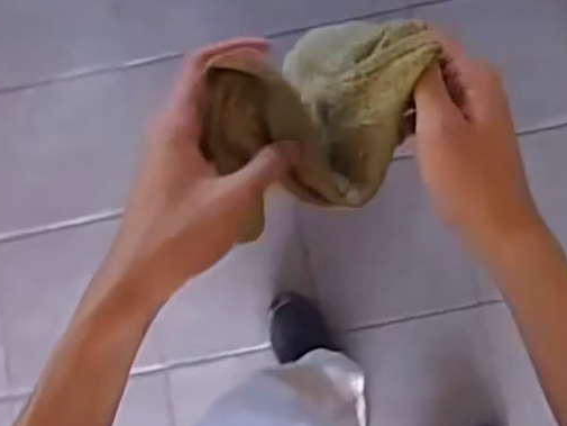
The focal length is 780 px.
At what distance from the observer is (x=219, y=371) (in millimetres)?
1484

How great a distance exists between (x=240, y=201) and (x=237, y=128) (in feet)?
0.15

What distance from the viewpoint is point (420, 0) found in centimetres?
151.0

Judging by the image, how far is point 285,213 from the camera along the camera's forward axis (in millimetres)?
1471

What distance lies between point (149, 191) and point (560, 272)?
0.713 feet

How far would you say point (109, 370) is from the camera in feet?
1.33

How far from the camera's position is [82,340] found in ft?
1.31

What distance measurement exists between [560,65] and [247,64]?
3.920ft

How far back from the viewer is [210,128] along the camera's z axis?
0.44m

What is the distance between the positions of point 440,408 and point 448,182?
114.4 centimetres

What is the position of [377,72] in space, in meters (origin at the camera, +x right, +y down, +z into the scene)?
(0.050, -0.075, 0.408)

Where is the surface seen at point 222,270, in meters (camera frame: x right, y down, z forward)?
(-0.112, 0.104, 1.488)

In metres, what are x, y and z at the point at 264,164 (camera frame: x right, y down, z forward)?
(-0.010, -0.027, 0.427)

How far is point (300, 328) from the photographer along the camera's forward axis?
147.1cm

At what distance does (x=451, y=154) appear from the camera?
1.285 feet

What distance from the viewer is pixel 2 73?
1.54 metres
